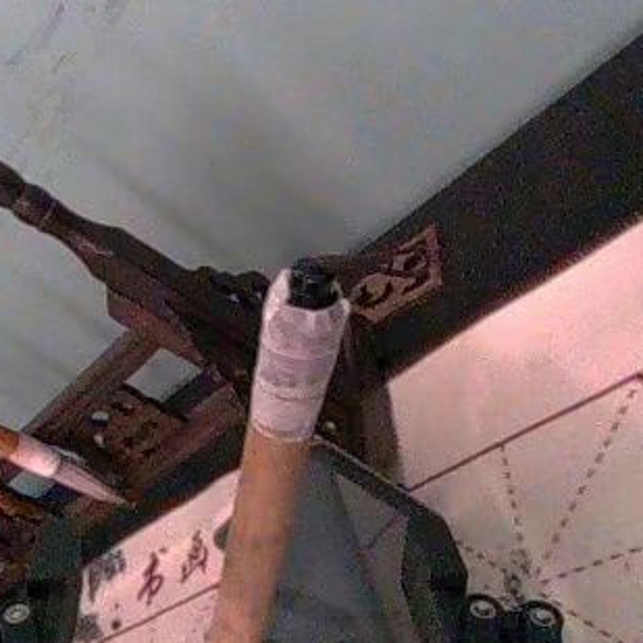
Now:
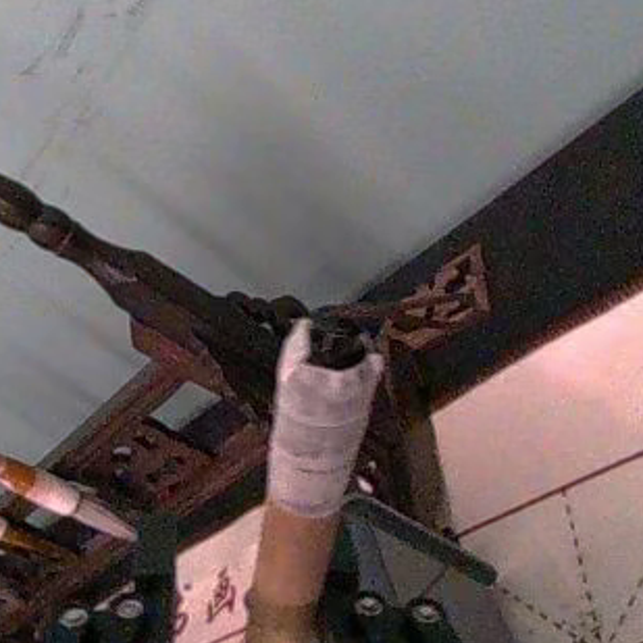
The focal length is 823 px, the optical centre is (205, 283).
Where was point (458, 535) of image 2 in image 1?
[410, 489]
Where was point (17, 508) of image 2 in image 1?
[2, 472]
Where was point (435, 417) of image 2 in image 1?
[391, 385]
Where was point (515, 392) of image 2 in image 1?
[462, 359]
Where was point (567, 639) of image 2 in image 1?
[500, 576]
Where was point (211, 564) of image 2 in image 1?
[184, 529]
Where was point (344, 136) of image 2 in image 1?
[309, 123]
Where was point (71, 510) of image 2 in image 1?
[53, 473]
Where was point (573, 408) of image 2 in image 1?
[512, 372]
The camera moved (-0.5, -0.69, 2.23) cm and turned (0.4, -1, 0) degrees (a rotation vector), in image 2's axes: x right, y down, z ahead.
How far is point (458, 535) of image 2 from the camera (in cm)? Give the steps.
Same point in image 1: (410, 489)
Lens distortion: small
Corrected for the turn = (410, 489) rotated by (-0.4, 1, 0) degrees = (426, 496)
Parallax in y = 496 - 535 = -39 px
Pixels from centre = 496 - 283 = 213 px
Depth = (focal length × move down - pixels from centre × move ahead) / parallax = (823 × (-0.69) - 213 × 2.23) / (-39) = (-567.87 - 474.99) / (-39) = -1042.86 / (-39) = 26.7 cm
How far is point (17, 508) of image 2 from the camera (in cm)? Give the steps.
Same point in image 1: (2, 472)
Lens distortion: small
Corrected for the turn = (2, 472) rotated by (-0.4, 1, 0) degrees = (17, 477)
Parallax in y = 477 - 508 = -31 px
Pixels from centre = 477 - 283 = 194 px
Depth = (focal length × move down - pixels from centre × move ahead) / parallax = (823 × (-0.69) - 194 × 2.23) / (-31) = (-567.87 - 432.62) / (-31) = -1000.49 / (-31) = 32.3 cm
